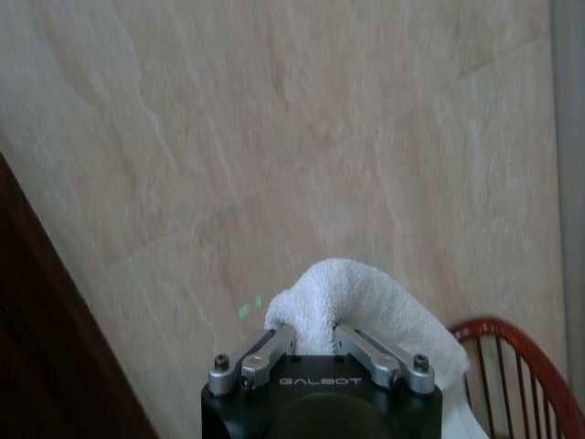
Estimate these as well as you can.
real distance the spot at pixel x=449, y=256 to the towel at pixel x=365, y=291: 7.6in
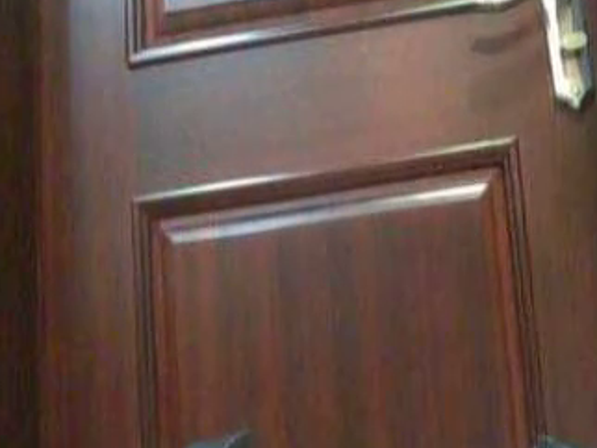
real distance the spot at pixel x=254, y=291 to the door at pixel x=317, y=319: 3.0in
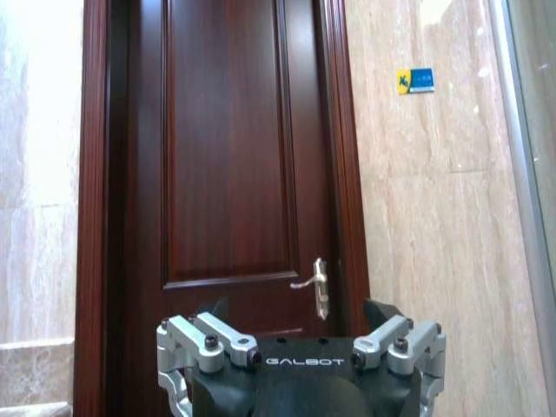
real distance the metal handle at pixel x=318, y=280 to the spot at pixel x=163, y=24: 34.2in
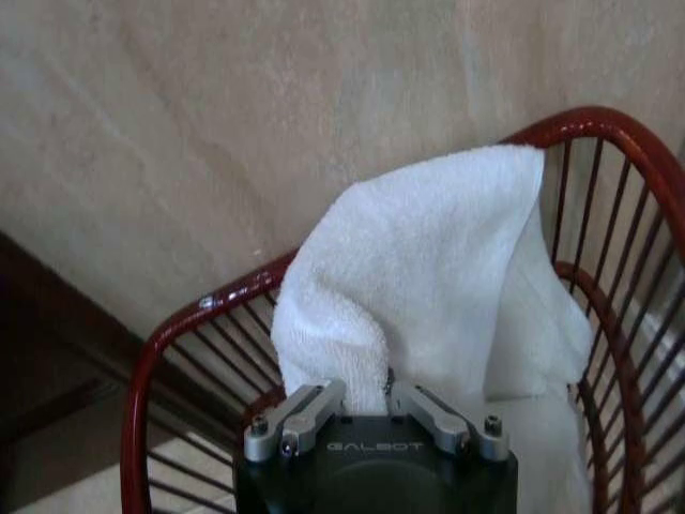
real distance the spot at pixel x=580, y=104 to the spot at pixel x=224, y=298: 11.5in
